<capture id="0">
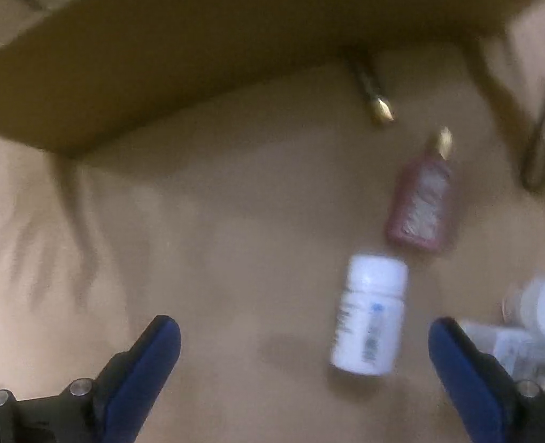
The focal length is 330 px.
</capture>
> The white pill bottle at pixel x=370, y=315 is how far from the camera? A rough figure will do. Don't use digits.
Twelve centimetres.
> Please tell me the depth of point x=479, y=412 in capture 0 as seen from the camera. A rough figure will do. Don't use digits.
Six centimetres.
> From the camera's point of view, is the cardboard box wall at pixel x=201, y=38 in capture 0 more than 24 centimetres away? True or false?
False.
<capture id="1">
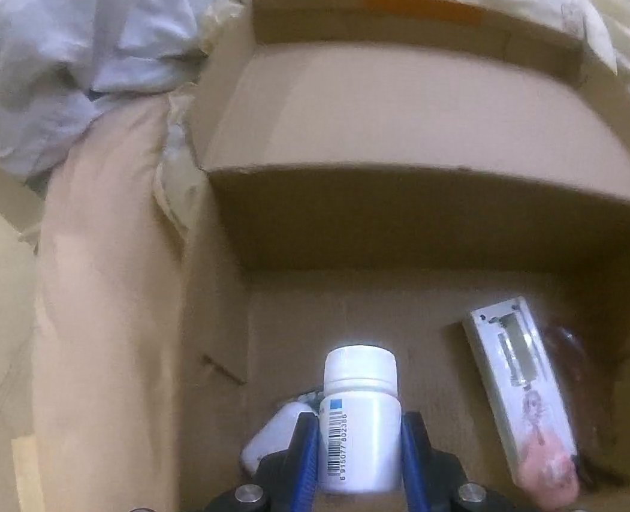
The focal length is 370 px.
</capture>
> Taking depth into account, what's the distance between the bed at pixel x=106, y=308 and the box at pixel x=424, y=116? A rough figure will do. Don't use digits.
Twenty-six centimetres.
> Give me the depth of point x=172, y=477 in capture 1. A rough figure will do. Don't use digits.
Eleven centimetres.
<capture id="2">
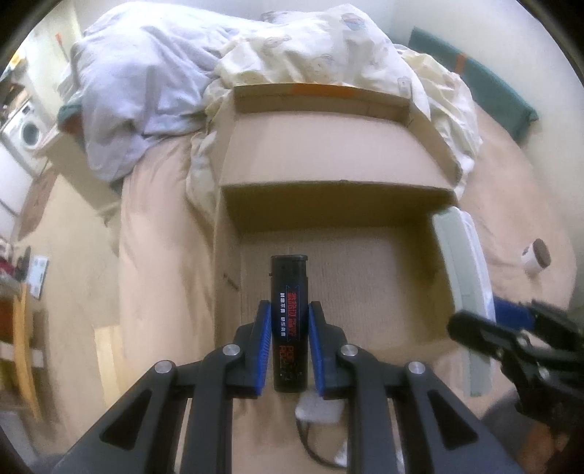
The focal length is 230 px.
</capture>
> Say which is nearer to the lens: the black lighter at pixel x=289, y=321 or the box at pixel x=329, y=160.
The black lighter.
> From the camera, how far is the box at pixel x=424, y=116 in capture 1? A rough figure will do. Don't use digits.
Nineteen centimetres.
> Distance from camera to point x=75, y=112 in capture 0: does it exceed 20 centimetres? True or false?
False.
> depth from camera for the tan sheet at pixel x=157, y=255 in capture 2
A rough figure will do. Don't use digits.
Twenty-nine centimetres.
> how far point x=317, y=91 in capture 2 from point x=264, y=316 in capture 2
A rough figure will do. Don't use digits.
Thirty-two centimetres.
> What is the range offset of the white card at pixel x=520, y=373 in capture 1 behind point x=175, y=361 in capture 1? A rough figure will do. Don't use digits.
Seven centimetres.
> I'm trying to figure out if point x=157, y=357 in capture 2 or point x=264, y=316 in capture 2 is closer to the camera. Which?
Point x=264, y=316 in capture 2.
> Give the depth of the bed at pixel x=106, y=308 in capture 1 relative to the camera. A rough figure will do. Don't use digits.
Twenty-five centimetres.
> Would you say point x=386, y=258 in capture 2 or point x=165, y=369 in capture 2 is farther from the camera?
Point x=386, y=258 in capture 2.
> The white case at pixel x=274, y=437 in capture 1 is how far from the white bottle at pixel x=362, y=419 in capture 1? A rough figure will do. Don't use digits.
Eleven centimetres.
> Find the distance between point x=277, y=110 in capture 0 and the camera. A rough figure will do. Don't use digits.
Fifteen centimetres.
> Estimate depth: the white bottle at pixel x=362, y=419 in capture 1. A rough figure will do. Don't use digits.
Nine centimetres.
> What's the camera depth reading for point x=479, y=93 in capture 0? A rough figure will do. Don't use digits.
Fourteen centimetres.
